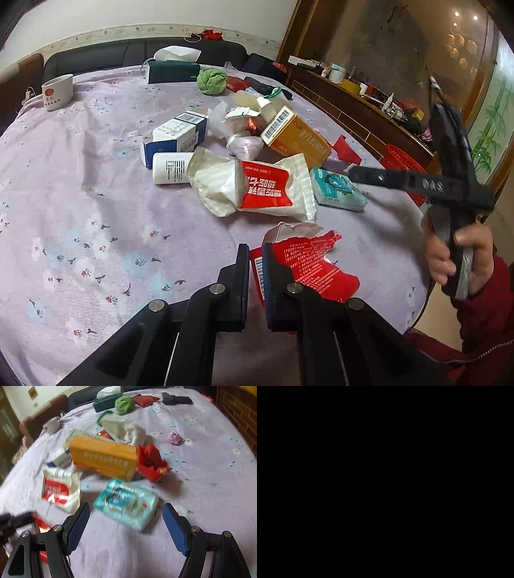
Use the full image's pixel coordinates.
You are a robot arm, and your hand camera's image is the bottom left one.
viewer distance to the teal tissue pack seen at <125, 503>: 14.6 cm
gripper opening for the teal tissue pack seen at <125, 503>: 5.3 cm
